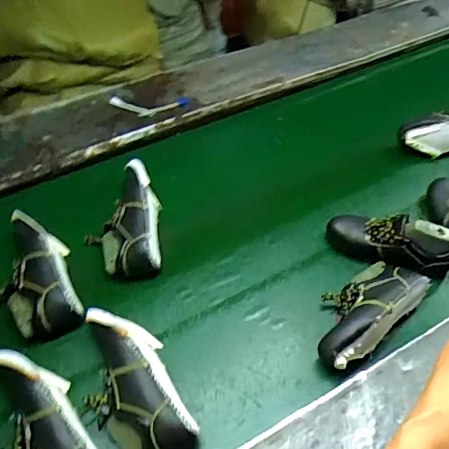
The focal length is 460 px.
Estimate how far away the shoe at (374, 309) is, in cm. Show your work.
Opposite edges: (417, 272), (325, 366)
Real size across the line of sight: about 25.0 cm
Size in the image = sqrt((417 - 325)^2 + (366 - 272)^2) = 132 px
Distance = focal length * real size / size in the image = 460 * 25.0 / 132 = 87.1 cm
